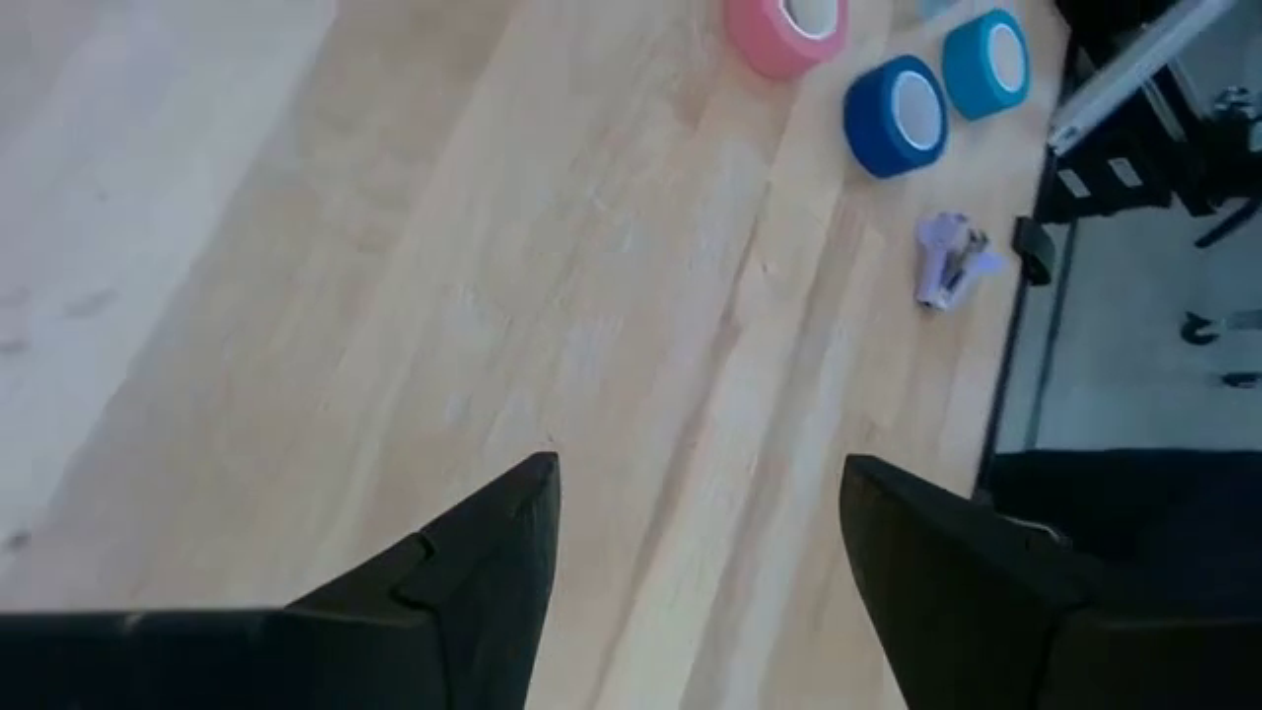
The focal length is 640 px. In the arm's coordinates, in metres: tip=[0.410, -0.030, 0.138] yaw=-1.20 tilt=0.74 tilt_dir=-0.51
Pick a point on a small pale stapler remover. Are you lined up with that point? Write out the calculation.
Small pale stapler remover: pixel (953, 259)
Spot straight below the gripper: (438, 449)
Gap right in the image ≈ 0.296 m
Gap up in the image ≈ 0.106 m
Image right, in the arm's axes = (cos(yaw), sin(yaw)) = (cos(-1.20), sin(-1.20)) = (0.362, -0.932)
Image up, in the arm's axes = (-sin(yaw), cos(yaw)) = (0.932, 0.362)
Move = gap right × image right + gap up × image up = 0.296 × (0.362, -0.932) + 0.106 × (0.932, 0.362) = (0.206, -0.238) m
Target = tip + move = (0.410, -0.030) + (0.206, -0.238) = (0.616, -0.268) m
Length of the move = √(0.206² + (-0.238)²) = 0.315 m
Lined up (within 0.02 m)? 0.315 ≥ 0.02, so no
